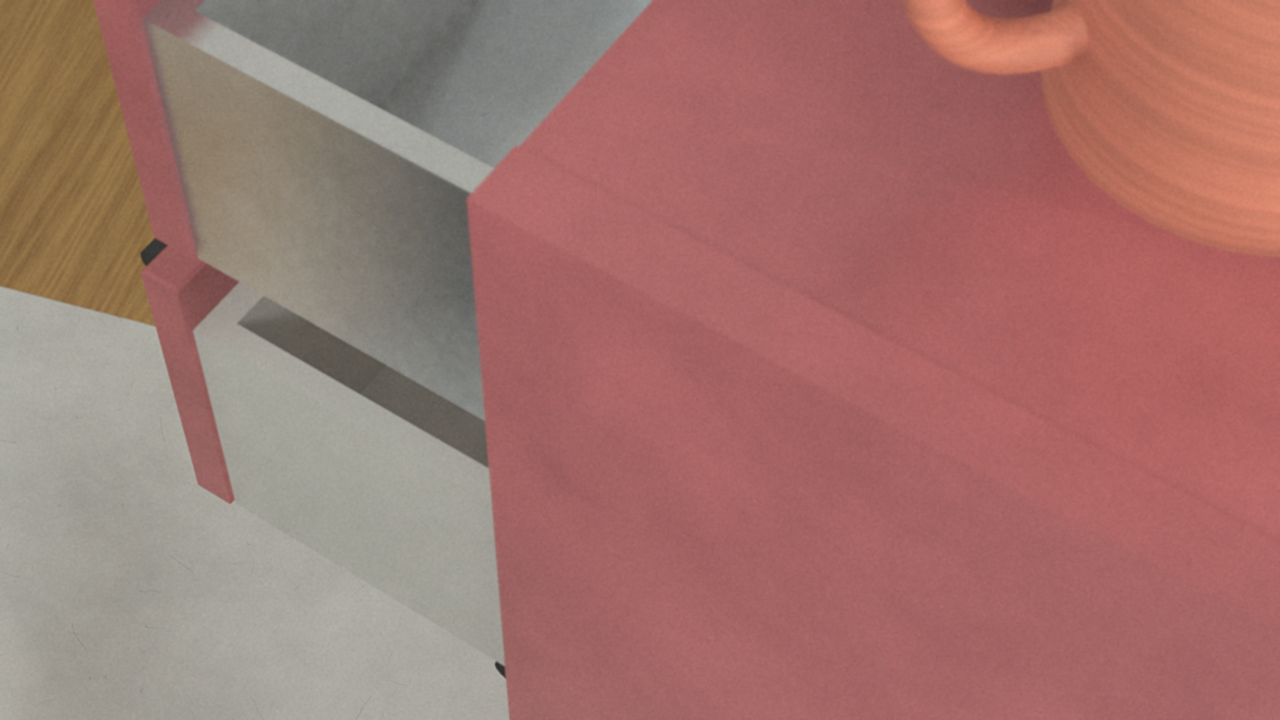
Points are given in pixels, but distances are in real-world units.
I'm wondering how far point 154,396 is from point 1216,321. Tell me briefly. Point 1216,321 and point 154,396 sit about 0.814 metres from each other.
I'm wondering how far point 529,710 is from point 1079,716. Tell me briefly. Point 1079,716 and point 529,710 sit about 0.190 metres from each other.
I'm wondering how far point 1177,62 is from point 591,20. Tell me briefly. Point 591,20 and point 1177,62 sit about 0.247 metres from each other.
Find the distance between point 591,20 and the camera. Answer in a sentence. From where the picture was taken, point 591,20 is about 0.621 metres away.
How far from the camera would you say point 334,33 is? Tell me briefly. Along the camera's viewing axis, point 334,33 is 0.567 metres out.
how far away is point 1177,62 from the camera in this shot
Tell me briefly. The depth of point 1177,62 is 0.400 metres.
